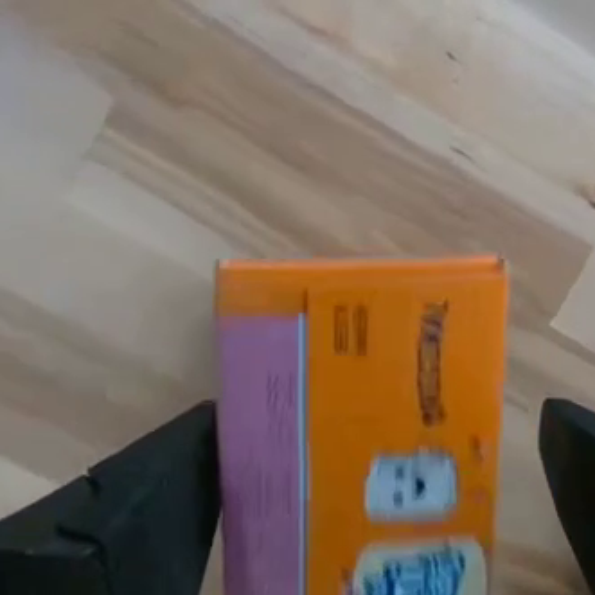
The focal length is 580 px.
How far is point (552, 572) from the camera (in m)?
0.228
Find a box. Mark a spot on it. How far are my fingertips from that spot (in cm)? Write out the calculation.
Where the fingertips would meet: at (394, 421), depth ≈ 10.9 cm
Box: at (365, 340), depth ≈ 8.6 cm
Forward = object depth − fingertip depth = 8.6 − 10.9 = -2.3 cm
Right of the fingertips ≈ -0.6 cm
Down from the fingertips ≈ -1.6 cm
Total distance = √(forward² + right² + down²) = √((-2.3)² + (-0.6)² + (-1.6)²) = 2.9 cm
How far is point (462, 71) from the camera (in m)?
0.204
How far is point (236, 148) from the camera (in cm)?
20.0
